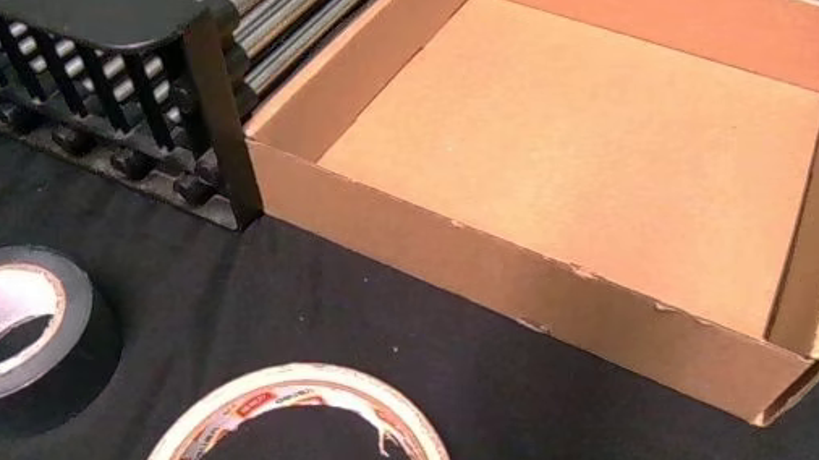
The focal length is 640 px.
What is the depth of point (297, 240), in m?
0.24
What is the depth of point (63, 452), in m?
0.19
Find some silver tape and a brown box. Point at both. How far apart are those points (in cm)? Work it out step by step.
Silver tape: pixel (78, 360), depth ≈ 19.1 cm
Brown box: pixel (521, 284), depth ≈ 20.9 cm
Difference across the image ≈ 13.8 cm
Depth difference = 20.9 − 19.1 = 1.8 cm
Straight-line distance = √(difference across the image² + depth difference²) = √(13.8² + 1.8²) = 13.9 cm
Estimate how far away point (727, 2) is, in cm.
30.2
